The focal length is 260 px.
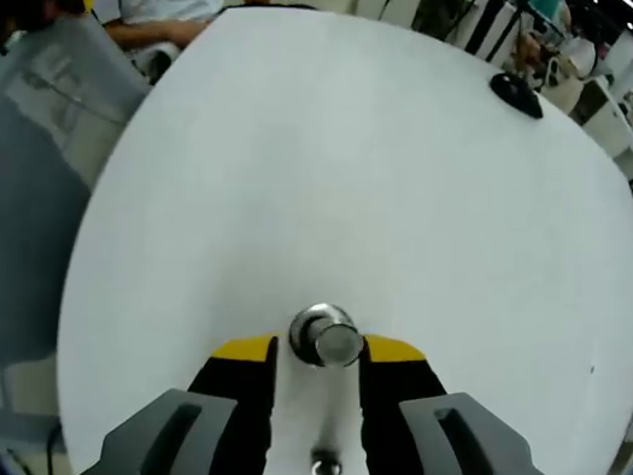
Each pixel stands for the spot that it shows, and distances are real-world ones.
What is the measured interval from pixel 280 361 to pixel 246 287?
50 millimetres

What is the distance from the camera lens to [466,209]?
0.601ft

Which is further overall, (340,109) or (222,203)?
(340,109)

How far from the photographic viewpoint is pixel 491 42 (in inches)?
43.79

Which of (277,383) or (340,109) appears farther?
(340,109)

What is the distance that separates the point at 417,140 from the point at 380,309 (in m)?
0.14

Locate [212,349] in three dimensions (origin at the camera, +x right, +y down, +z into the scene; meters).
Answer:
(-0.063, 0.070, 0.139)

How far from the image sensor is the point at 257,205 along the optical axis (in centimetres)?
17.0

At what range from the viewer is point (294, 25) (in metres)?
0.25

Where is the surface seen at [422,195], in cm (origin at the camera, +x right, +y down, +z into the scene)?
(8.2, -3.1, 18.3)

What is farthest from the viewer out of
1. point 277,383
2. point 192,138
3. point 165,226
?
point 192,138

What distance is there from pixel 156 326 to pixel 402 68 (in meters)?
0.34

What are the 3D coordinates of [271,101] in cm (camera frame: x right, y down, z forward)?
(-3.9, -12.0, 20.1)

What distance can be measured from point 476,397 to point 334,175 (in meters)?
0.20

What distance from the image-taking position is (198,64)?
21.7 cm

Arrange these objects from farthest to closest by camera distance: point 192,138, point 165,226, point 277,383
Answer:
point 192,138, point 165,226, point 277,383

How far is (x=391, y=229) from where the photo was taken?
0.565 ft

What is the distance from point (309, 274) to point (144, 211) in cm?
13.2

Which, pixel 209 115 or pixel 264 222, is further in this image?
pixel 209 115

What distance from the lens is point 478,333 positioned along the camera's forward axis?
0.504 feet

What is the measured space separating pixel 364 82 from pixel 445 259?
0.601 ft

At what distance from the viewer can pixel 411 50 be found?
253mm

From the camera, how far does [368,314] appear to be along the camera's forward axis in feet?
0.50
